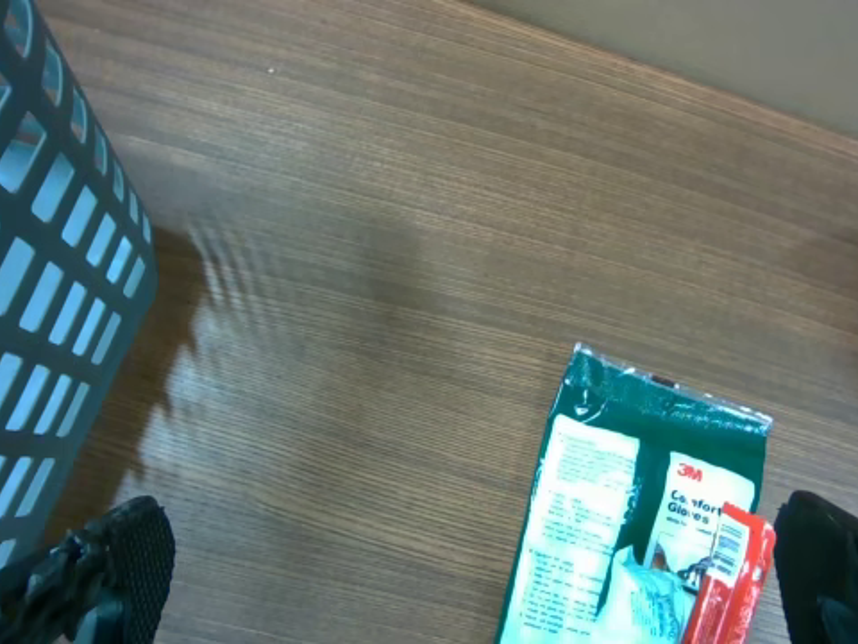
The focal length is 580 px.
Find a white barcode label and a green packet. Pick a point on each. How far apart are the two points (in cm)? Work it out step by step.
White barcode label: pixel (730, 548), depth ≈ 33.4 cm
Green packet: pixel (649, 457), depth ≈ 34.2 cm
Gap in the image plane ≈ 6.8 cm
Depth gap = 34.2 − 33.4 = 0.8 cm
Distance = √(gap in the image plane² + depth gap²) = √(6.8² + 0.8²) = 6.8 cm
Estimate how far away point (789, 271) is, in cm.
40.9
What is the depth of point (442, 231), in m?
0.38
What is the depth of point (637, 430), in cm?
34.8
